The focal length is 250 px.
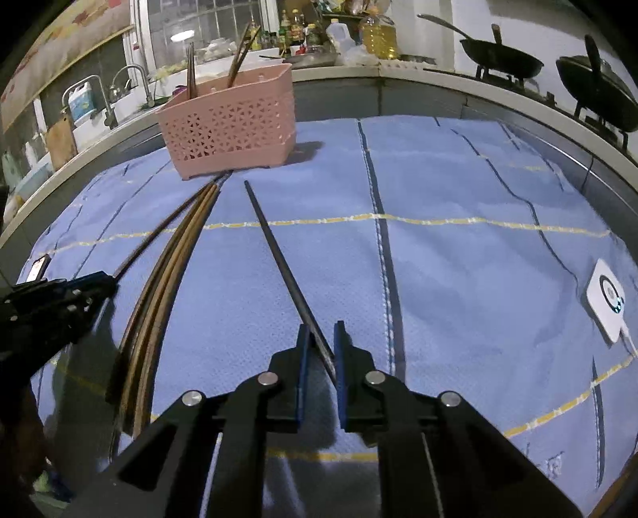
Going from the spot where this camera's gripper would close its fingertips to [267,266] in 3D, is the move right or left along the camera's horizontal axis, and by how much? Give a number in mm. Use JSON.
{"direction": "left", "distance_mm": 37}

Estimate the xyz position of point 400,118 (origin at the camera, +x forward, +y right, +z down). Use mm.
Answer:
(390, 154, -299)

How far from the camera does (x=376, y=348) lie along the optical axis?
0.119 metres

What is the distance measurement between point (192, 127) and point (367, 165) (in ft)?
0.679

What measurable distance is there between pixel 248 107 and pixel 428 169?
0.202 meters

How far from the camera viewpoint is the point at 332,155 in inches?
10.49

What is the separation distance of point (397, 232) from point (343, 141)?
0.672 ft

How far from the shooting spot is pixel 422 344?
0.381 feet

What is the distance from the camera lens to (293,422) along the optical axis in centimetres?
6.1

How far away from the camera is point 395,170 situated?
23.2cm

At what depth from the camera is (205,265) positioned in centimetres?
16.8

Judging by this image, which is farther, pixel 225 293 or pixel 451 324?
pixel 225 293

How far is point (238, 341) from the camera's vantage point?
12.9 centimetres

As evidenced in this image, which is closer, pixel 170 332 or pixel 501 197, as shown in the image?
pixel 170 332

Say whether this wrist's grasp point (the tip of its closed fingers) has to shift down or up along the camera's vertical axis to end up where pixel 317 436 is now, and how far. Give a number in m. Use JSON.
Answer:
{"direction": "down", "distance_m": 0.040}

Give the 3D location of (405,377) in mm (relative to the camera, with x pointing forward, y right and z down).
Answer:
(107, 41, 51)

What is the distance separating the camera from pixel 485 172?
228mm

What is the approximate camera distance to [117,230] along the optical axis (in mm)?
216

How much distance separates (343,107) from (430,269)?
0.808 metres

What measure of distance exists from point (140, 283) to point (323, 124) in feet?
1.253

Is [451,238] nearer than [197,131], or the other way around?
[451,238]

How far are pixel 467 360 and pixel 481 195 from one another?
174 millimetres

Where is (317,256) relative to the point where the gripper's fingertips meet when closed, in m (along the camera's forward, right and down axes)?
(0.034, -0.004, -0.047)

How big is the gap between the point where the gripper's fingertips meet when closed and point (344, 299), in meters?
0.027

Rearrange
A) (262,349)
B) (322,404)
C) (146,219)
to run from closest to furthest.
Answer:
(322,404) → (262,349) → (146,219)

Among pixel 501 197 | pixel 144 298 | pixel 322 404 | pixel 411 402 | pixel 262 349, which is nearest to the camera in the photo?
pixel 411 402

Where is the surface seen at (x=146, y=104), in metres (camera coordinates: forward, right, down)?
(0.680, -0.768, -0.739)
